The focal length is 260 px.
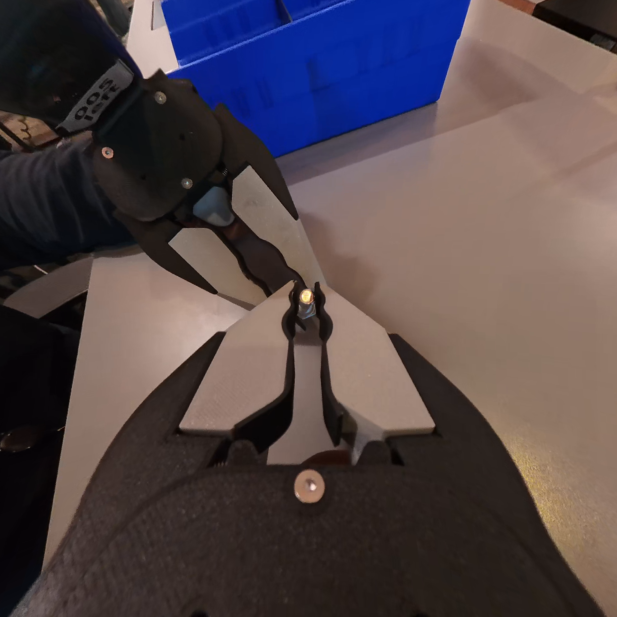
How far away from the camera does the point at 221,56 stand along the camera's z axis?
0.20m

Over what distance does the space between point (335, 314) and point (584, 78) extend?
1.218ft

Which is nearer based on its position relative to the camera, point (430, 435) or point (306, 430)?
point (430, 435)

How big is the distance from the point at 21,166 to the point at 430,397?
386mm

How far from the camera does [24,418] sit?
260 millimetres

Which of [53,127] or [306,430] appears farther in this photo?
[306,430]

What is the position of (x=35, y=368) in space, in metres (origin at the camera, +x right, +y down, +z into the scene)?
(-0.304, 0.067, 0.288)

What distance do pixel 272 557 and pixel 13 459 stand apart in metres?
0.35

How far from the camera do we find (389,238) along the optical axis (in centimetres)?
21.9

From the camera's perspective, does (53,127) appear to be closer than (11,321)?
Yes

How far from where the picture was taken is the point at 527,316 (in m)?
0.17

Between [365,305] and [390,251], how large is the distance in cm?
5.3

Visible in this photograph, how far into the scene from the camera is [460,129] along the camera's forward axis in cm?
25.7

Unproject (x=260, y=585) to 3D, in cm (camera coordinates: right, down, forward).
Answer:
(-0.7, 4.1, 3.9)

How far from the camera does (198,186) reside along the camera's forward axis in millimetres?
147

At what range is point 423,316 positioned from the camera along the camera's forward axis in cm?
18.5

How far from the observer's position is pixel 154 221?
15.1 cm

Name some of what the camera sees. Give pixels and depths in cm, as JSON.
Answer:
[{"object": "blue divided bin", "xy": [317, 67], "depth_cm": 22.6}, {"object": "dark sleeve", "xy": [43, 187], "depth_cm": 24.0}]
